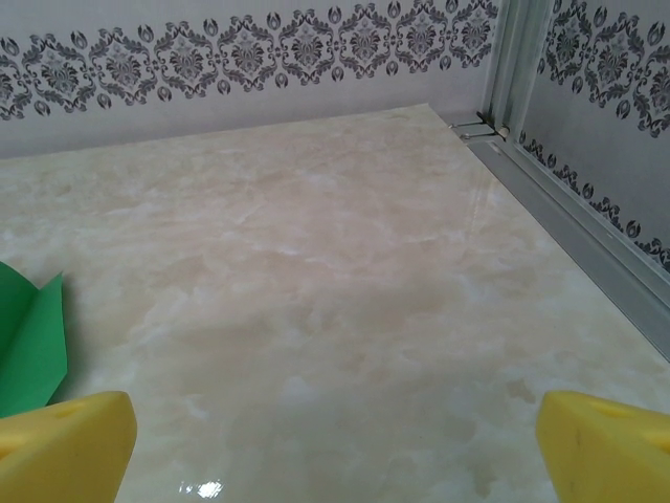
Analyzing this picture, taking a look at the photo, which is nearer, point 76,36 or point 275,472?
point 275,472

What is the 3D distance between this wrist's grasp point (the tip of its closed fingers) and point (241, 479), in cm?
11.2

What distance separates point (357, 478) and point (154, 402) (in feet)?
0.350

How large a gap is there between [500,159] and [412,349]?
24.2 cm

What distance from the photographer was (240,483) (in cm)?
17.6

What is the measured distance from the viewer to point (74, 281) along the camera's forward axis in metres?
0.271

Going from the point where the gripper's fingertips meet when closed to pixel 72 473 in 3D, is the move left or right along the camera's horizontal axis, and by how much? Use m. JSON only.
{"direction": "left", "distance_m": 0.048}

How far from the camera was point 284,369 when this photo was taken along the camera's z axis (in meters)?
0.218

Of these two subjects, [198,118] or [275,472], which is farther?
[198,118]

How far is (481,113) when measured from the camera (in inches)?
18.20

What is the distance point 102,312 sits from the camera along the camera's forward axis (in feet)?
0.820

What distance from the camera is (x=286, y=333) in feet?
0.773

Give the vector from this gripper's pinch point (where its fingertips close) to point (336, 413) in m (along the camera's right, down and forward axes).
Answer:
(0.000, 0.041, 0.106)

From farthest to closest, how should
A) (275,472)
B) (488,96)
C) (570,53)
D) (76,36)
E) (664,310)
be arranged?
(488,96) → (570,53) → (76,36) → (664,310) → (275,472)

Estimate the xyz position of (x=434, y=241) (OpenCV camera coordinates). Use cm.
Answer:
(7.1, -1.0, 29.4)

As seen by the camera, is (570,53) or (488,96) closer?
(570,53)

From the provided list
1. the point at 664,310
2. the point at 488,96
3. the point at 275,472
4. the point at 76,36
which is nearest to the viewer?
the point at 275,472

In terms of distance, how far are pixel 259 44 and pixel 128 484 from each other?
0.377m

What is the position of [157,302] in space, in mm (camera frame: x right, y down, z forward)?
(-111, 29, 256)

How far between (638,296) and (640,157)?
0.506 feet

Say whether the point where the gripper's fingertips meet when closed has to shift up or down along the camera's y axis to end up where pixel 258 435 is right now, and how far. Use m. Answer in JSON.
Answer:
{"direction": "down", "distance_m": 0.049}

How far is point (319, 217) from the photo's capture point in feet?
1.044

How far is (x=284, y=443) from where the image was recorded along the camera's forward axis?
18.8cm

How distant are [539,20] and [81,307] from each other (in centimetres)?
46.8

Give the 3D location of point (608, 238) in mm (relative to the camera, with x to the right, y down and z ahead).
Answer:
(204, -13, 305)

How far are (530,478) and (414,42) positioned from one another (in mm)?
404

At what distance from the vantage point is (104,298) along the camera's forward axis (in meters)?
0.259
